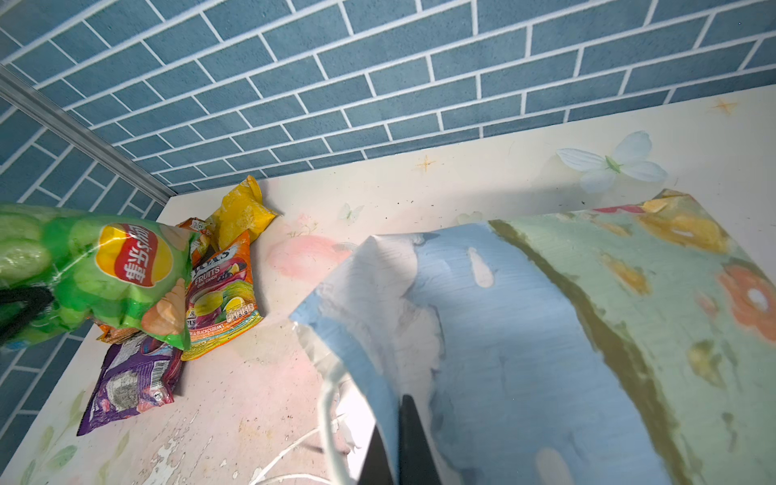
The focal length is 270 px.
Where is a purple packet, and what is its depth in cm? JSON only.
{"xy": [141, 364], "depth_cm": 38.6}
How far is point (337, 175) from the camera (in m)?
0.51
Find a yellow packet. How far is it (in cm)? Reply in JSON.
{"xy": [241, 214], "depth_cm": 48.5}
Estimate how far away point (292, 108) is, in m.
0.46
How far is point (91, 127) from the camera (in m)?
0.55
